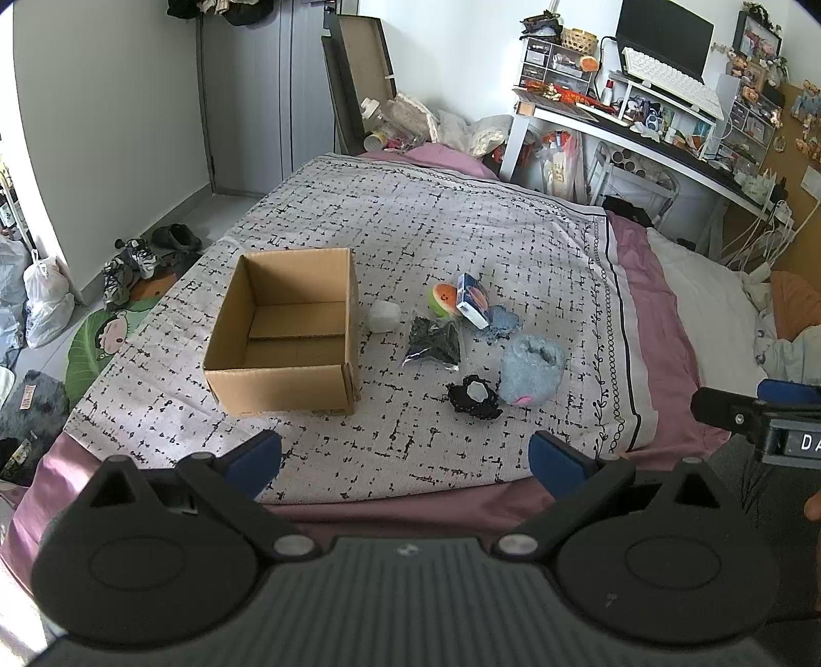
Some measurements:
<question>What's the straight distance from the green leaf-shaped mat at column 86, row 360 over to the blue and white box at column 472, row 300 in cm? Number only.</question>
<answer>123.1</answer>
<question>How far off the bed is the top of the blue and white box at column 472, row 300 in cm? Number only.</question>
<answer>5.2</answer>
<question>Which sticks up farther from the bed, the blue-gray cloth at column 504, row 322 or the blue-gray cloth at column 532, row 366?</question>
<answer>blue-gray cloth at column 532, row 366</answer>
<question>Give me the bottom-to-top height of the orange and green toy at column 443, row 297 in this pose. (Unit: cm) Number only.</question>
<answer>3.4</answer>
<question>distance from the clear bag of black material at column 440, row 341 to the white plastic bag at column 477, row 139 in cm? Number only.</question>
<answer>82.1</answer>
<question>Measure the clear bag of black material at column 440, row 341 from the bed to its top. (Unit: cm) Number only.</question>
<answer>3.6</answer>
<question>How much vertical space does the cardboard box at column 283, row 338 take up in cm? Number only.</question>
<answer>8.9</answer>
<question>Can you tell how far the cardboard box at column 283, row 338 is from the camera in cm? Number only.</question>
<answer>49.0</answer>
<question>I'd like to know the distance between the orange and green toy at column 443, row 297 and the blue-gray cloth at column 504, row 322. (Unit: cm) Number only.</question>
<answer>9.1</answer>
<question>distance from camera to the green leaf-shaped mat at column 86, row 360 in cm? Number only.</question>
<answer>93.5</answer>
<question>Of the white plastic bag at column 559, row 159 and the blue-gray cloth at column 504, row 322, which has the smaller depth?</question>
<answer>blue-gray cloth</answer>
